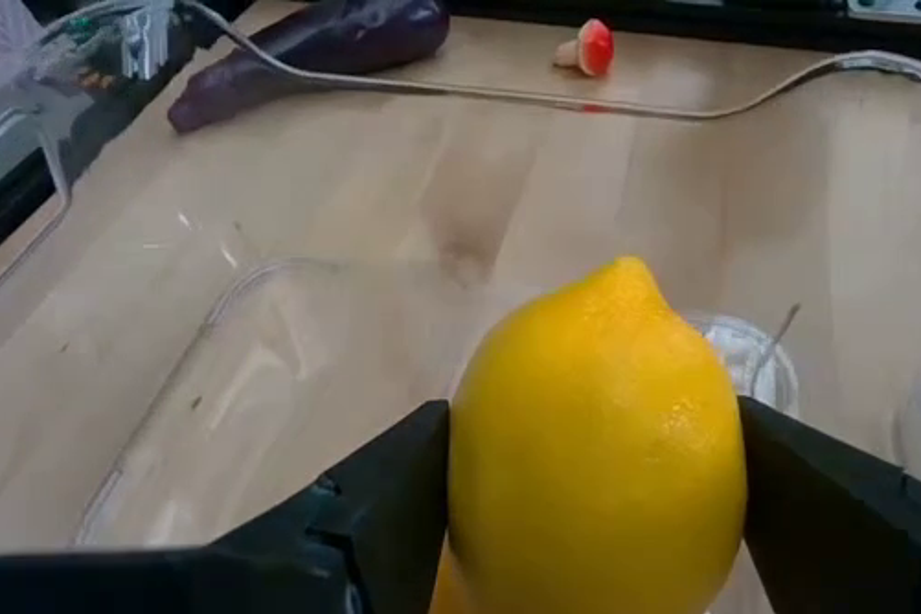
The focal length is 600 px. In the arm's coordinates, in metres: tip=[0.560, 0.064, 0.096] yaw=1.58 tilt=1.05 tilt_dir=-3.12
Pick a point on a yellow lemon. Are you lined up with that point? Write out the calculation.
Yellow lemon: at (602, 458)
Going straight down, the gripper lands at: (580, 434)
Gap right in the picture ≈ 0.000 m
Gap up in the picture ≈ -0.016 m
Picture right, in the arm's axes = (cos(yaw), sin(yaw)) = (cos(1.58), sin(1.58)) = (-0.009, 1.000)
Picture up, in the arm's axes = (-sin(yaw), cos(yaw)) = (-1.000, -0.009)
Move = gap right × picture right + gap up × picture up = 0.000 × (-0.009, 1.000) + (-0.016) × (-1.000, -0.009) = (0.016, 0.000) m
Goal = tip + move = (0.560, 0.064) + (0.016, 0.000) = (0.576, 0.064) m
Distance to move = √(0.016² + 0.000²) = 0.016 m
Lined up (within 0.02 m)? 0.016 < 0.02, so yes
